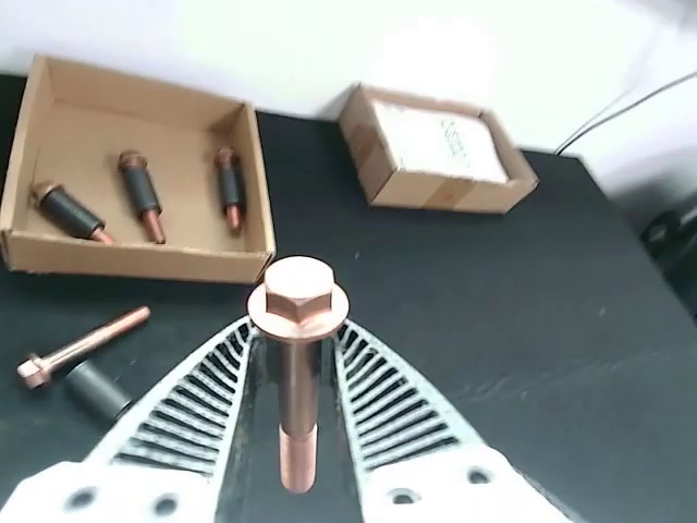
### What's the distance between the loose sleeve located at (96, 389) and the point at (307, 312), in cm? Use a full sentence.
A straight line from the loose sleeve located at (96, 389) to the point at (307, 312) would be 22.3 cm long.

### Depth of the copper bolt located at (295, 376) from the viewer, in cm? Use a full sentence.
The copper bolt located at (295, 376) sits 12.2 cm from the camera.

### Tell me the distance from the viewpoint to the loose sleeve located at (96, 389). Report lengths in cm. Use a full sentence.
The distance from the camera to the loose sleeve located at (96, 389) is 28.2 cm.

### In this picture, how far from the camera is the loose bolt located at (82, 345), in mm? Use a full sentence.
From the lens, the loose bolt located at (82, 345) is about 292 mm away.

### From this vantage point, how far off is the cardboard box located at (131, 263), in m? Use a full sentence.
The depth of the cardboard box located at (131, 263) is 0.319 m.

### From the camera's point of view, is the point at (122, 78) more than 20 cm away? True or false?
True

